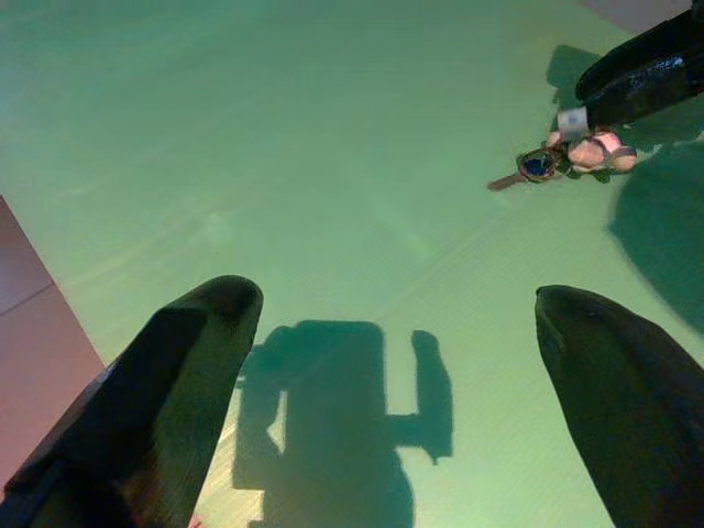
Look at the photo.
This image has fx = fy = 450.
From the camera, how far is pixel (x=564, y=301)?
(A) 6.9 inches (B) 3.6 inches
(B)
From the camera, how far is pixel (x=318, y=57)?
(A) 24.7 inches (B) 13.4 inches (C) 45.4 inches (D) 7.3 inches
(B)
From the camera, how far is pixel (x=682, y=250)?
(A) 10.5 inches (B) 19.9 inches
(A)
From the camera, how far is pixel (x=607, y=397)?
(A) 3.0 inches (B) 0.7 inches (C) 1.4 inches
(A)
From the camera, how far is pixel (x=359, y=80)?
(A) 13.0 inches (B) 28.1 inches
(A)
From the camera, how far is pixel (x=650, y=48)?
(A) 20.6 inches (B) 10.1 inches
(B)
